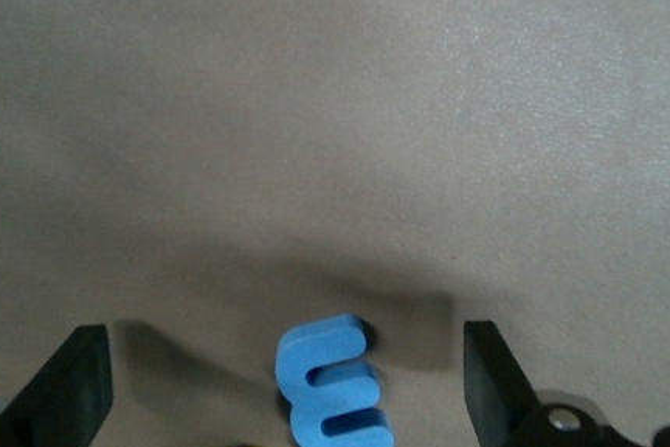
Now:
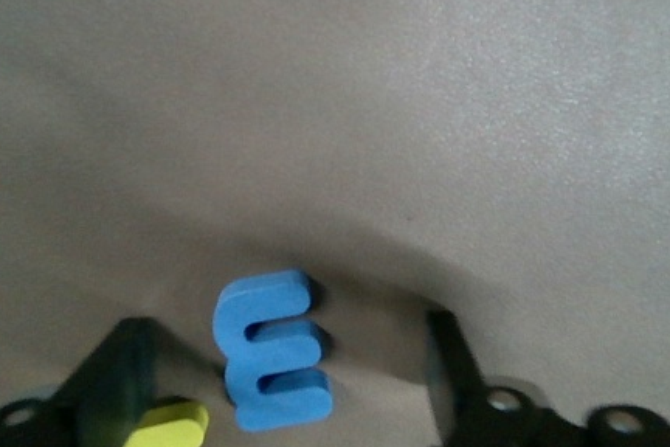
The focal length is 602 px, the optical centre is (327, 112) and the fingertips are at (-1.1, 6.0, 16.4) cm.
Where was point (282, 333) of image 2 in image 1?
[342, 376]
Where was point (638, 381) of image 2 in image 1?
out of view
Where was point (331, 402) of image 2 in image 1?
[392, 440]
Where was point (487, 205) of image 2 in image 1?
[526, 240]
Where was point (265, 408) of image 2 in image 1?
out of view
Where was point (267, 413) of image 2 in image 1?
out of view
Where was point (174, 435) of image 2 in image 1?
out of view
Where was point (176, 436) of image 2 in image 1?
out of view
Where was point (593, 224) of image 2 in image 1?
[628, 250]
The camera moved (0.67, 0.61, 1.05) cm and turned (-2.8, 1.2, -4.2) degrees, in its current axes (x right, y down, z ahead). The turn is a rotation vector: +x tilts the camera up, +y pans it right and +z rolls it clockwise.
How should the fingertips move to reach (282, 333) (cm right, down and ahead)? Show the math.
Match in image 1: (342, 376)
Lens distortion: small
Without the rotation = (342, 376) rotated by (2.8, -1.2, 4.2) degrees = (311, 342)
Shift in x = 311 - 282 = 29 px
Pixels from centre = 311 - 327 = -16 px
Depth = (focal length * move right - pixels from centre * move ahead) / shift = (602 * 0.67 - (-16) * 1.05) / 29 = (403.34 - (-16.8)) / 29 = 420.14 / 29 = 14.5 cm
Right of the camera = (x - centre x) * depth / focal length = (282 - 327) * 14.5 / 602 = -1.1 cm
Down from the camera = (y - centre y) * depth / focal length = (333 - 112) * 14.5 / 602 = 5.3 cm
From the fingertips = (right, down, depth) - fingertips = (-1.1, 5.3, 14.5) - (-1.1, 6.0, 16.4) = (0.0, -0.7, -1.9) cm
Would the fingertips close on that exact spot? yes
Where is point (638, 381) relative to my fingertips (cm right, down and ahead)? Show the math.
Match in image 1: out of view, so can't triangulate
Estimated depth: about 15.4 cm
Right of the camera: about 8.1 cm
Down from the camera: about 7.0 cm
From the fingertips = (right, down, depth) - fingertips = (8.1, 7.0, 15.4) - (-1.1, 6.0, 16.4) = (9.2, 1.0, -1.0) cm
Would the fingertips close on that exact spot? no
